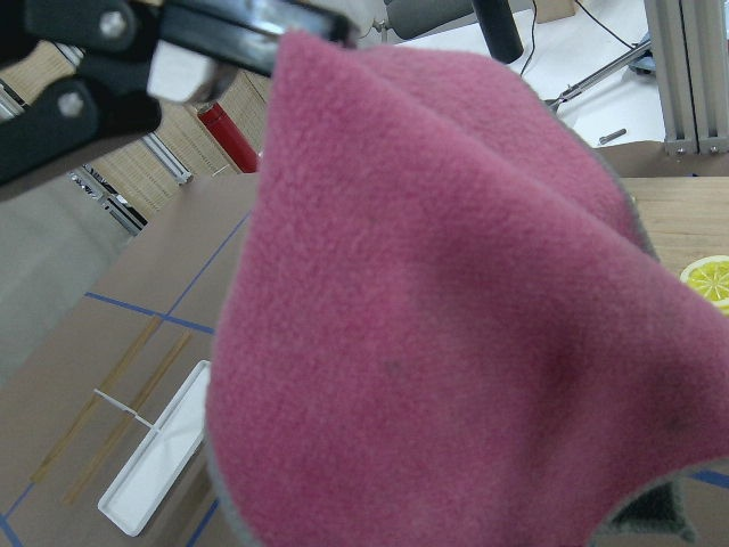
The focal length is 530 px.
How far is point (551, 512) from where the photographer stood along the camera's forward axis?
0.452ft

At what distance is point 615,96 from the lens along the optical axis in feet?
3.050

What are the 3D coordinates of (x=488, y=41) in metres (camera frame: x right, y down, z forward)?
(0.279, -0.526, 1.202)

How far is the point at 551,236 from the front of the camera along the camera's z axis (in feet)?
0.348

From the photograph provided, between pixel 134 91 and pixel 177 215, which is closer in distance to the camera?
pixel 134 91

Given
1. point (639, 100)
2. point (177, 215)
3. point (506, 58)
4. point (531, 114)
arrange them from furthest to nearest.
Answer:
point (177, 215), point (506, 58), point (639, 100), point (531, 114)

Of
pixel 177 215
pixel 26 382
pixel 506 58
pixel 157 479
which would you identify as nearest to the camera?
pixel 157 479

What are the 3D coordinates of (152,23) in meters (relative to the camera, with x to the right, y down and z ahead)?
(-0.045, -0.052, 0.110)

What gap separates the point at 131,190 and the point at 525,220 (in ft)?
6.642

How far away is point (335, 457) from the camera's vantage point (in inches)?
4.55

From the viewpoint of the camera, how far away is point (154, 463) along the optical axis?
0.731 meters

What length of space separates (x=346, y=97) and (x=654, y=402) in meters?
0.099

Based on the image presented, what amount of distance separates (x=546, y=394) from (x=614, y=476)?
0.034 meters

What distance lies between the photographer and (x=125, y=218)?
1912 mm

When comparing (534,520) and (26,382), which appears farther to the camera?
(26,382)

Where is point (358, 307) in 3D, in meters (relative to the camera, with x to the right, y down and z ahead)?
(-0.002, 0.007, 0.107)

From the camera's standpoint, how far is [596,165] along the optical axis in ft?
0.452

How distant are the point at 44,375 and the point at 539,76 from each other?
3.899ft

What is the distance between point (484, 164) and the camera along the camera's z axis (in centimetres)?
10.3

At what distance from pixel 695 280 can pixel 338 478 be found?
0.472 meters

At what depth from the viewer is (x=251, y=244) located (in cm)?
10.3

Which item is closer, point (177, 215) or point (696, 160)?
point (696, 160)

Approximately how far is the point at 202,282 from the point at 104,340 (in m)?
0.242
